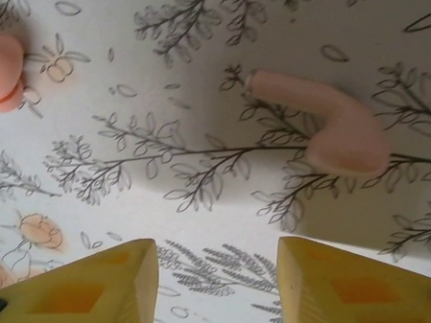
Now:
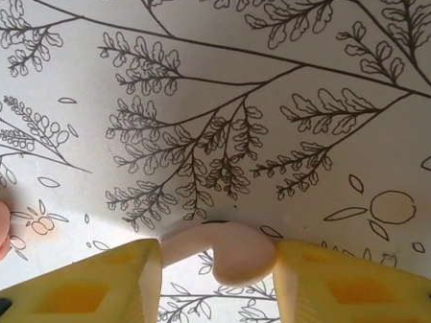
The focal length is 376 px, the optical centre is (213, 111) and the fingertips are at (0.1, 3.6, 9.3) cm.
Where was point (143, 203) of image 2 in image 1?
[180, 26]
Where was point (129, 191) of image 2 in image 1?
[163, 10]
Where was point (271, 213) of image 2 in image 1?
[337, 26]
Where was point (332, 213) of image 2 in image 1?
[416, 20]
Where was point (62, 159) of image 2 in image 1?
out of view
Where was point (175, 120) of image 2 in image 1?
out of view
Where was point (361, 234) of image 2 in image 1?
out of view
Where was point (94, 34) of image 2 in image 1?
out of view
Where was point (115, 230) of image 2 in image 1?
[144, 68]
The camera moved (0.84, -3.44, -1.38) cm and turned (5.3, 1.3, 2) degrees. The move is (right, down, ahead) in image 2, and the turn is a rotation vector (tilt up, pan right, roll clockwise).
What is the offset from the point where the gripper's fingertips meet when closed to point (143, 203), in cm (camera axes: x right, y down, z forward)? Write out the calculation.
In image 1: (180, 26)
Lens distortion: small
Corrected for the turn = (180, 26) rotated by (-5.3, -1.3, -2) degrees = (170, 63)
Parallax in y = 63 - 203 = -140 px
Pixels from centre = 63 - 111 = -48 px
Depth = (focal length * move down - pixels from centre * move ahead) / parallax = (376 * (-3.44) - (-48) * (-1.38)) / (-140) = (-1293.44 - 66.24) / (-140) = -1359.68 / (-140) = 9.7 cm
Right of the camera = (x - centre x) * depth / focal length = (143 - 213) * 9.7 / 376 = -1.8 cm
Down from the camera = (y - centre y) * depth / focal length = (203 - 111) * 9.7 / 376 = 2.4 cm
Offset = (right, down, depth) - fingertips = (-1.8, 2.4, 9.7) - (0.1, 3.6, 9.3) = (-1.9, -1.2, 0.4) cm
Between the fingers? maybe
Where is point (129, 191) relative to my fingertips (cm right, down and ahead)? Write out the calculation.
In image 1: (163, 10)
Lens distortion: small
Corrected for the turn = (163, 10) rotated by (-5.3, -1.3, -2) degrees = (153, 48)
Parallax in y = 48 - 191 = -143 px
Pixels from centre = 48 - 111 = -63 px
Depth = (focal length * move down - pixels from centre * move ahead) / parallax = (376 * (-3.44) - (-63) * (-1.38)) / (-143) = (-1293.44 - 86.94) / (-143) = -1380.38 / (-143) = 9.7 cm
Right of the camera = (x - centre x) * depth / focal length = (129 - 213) * 9.7 / 376 = -2.2 cm
Down from the camera = (y - centre y) * depth / focal length = (191 - 111) * 9.7 / 376 = 2.1 cm
Offset = (right, down, depth) - fingertips = (-2.2, 2.1, 9.7) - (0.1, 3.6, 9.3) = (-2.3, -1.5, 0.4) cm
Between the fingers? maybe
